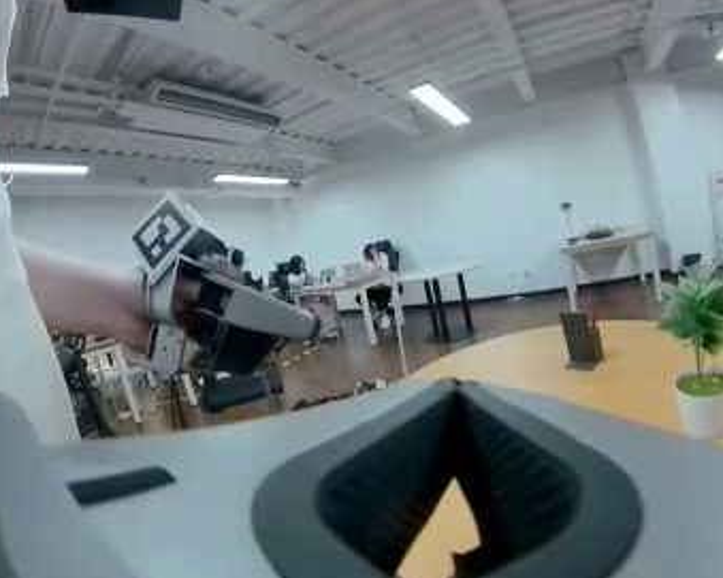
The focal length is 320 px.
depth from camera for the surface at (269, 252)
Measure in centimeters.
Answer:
681.8
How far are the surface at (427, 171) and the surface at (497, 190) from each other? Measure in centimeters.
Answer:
115.9
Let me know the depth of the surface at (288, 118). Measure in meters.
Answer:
4.107
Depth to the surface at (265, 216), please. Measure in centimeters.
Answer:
669.4
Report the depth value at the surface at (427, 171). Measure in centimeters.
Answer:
460.1
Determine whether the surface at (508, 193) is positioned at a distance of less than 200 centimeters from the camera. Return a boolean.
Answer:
False
